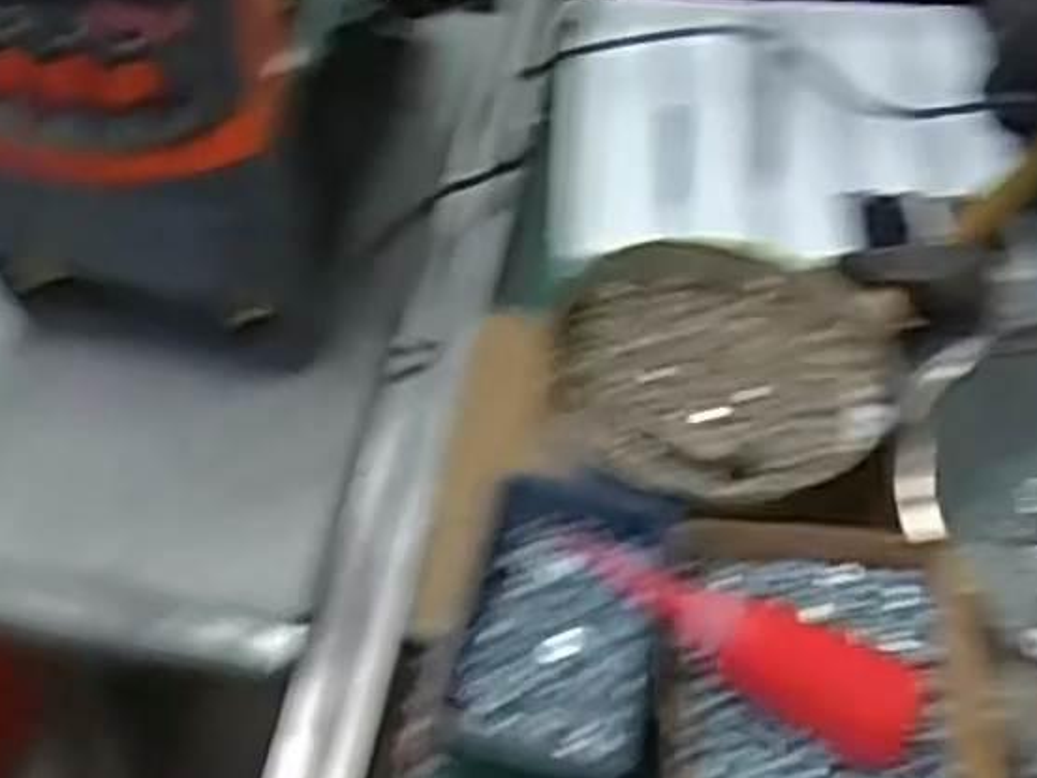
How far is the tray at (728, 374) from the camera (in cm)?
73.0
